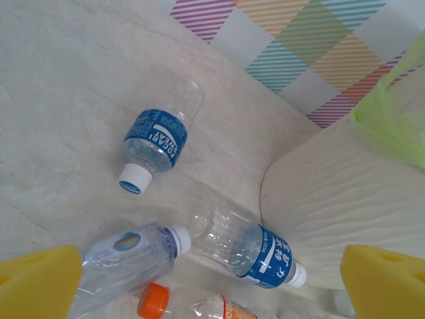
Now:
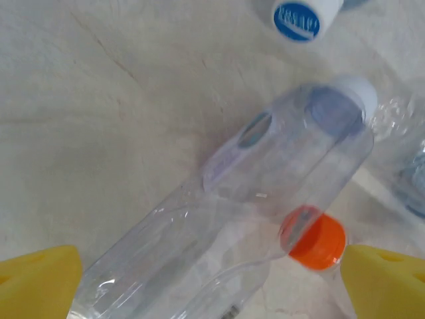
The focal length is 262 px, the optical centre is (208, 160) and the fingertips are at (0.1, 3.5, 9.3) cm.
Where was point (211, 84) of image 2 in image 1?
[91, 222]
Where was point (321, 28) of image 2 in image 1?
[140, 190]
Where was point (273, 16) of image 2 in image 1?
[120, 184]
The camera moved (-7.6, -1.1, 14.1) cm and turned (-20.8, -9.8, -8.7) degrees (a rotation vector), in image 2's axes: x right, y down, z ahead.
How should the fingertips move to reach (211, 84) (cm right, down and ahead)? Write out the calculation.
Match in image 1: (91, 222)
Lens distortion: small
Corrected for the turn = (91, 222) rotated by (20.8, 9.8, 8.7) degrees = (142, 111)
Disparity in x = 142 − 211 = -69 px
Pixels from centre = 142 − 208 = -66 px
Depth = (focal length × move right − pixels from centre × move ahead) ÷ disparity = (262 × (-7.6) − (-66) × 14.1) ÷ (-69) = (-1991.2 − (-930.6)) ÷ (-69) = -1060.6 ÷ (-69) = 15.4 cm
Right of the camera = (x − centre x) × depth ÷ focal length = (211 − 208) × 15.4 ÷ 262 = 0.2 cm
Down from the camera = (y − centre y) × depth ÷ focal length = (84 − 160) × 15.4 ÷ 262 = -4.5 cm
Offset = (right, down, depth) − fingertips = (0.2, -4.5, 15.4) − (0.1, 3.5, 9.3) = (0.1, -8.0, 6.1) cm
Would closing now pinch that exact spot? no
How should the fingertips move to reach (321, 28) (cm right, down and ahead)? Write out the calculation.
Match in image 1: (140, 190)
Lens distortion: small
Corrected for the turn = (140, 190) rotated by (20.8, 9.8, 8.7) degrees = (189, 87)
Disparity in x = 189 − 321 = -132 px
Pixels from centre = 189 − 208 = -19 px
Depth = (focal length × move right − pixels from centre × move ahead) ÷ disparity = (262 × (-7.6) − (-19) × 14.1) ÷ (-132) = (-1991.2 − (-267.9)) ÷ (-132) = -1723.3 ÷ (-132) = 13.1 cm
Right of the camera = (x − centre x) × depth ÷ focal length = (321 − 208) × 13.1 ÷ 262 = 5.6 cm
Down from the camera = (y − centre y) × depth ÷ focal length = (28 − 160) × 13.1 ÷ 262 = -6.6 cm
Offset = (right, down, depth) − fingertips = (5.6, -6.6, 13.1) − (0.1, 3.5, 9.3) = (5.5, -10.1, 3.8) cm
Would closing now pinch that exact spot? no
